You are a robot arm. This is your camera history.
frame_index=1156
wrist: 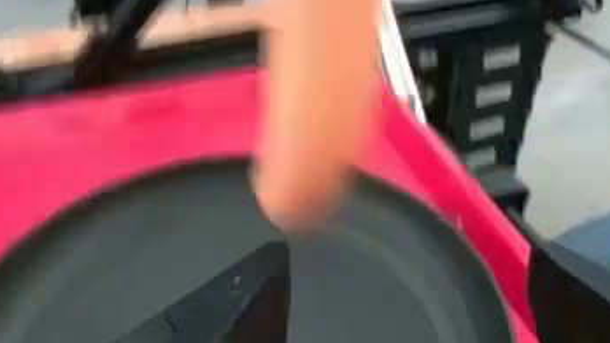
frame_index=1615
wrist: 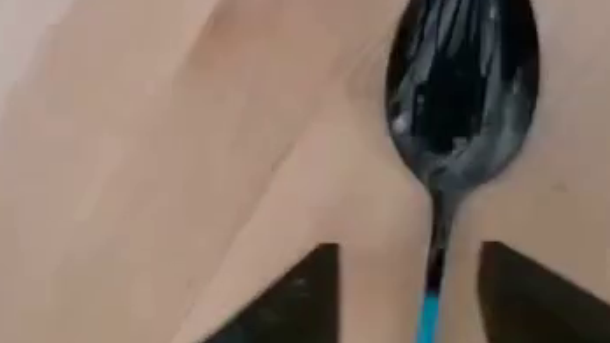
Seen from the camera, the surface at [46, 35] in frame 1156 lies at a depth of 569 millimetres.
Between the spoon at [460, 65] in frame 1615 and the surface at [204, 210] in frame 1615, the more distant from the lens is the surface at [204, 210] in frame 1615.
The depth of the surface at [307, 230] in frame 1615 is 167 millimetres.
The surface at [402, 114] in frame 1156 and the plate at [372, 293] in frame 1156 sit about 161 millimetres from each other.
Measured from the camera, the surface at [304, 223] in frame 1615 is 167 millimetres away.
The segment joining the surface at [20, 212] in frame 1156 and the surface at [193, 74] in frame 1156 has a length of 176 millimetres.
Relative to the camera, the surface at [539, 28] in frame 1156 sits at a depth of 566 millimetres.
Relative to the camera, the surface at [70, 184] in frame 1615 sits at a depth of 190 millimetres.
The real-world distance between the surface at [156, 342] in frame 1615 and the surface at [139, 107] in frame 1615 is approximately 73 millimetres.
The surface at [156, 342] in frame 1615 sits 178 millimetres from the camera.
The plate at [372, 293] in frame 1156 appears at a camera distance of 291 millimetres.
